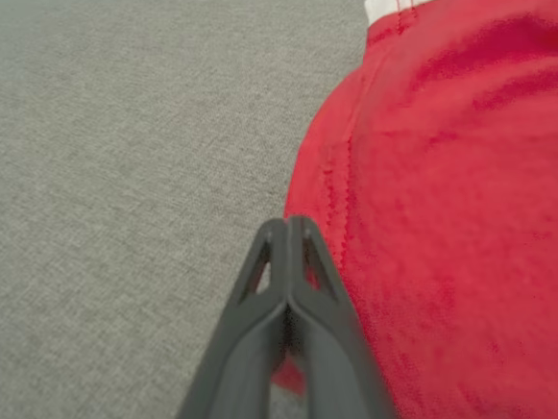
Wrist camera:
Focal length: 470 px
Relative to pixel 376,231, pixel 158,57 is further back by 140mm.
Looking through the camera, pixel 128,254 is about 148mm away.
Pixel 308,17 is at a depth of 239mm.
From the lens, pixel 389,306 is about 90mm away.
Of pixel 327,132 and pixel 168,232, the more distant from the viewpoint is pixel 168,232.
